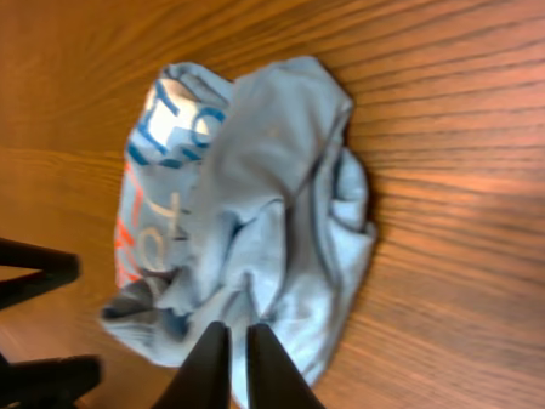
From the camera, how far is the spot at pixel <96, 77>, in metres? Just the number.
0.385
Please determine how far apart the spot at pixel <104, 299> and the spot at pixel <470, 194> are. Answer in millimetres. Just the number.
391
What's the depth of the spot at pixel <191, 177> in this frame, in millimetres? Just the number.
253
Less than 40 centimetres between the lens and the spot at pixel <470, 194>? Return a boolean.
True
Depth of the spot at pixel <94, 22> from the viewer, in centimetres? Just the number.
37.2
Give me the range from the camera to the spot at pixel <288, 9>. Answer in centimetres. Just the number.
24.0
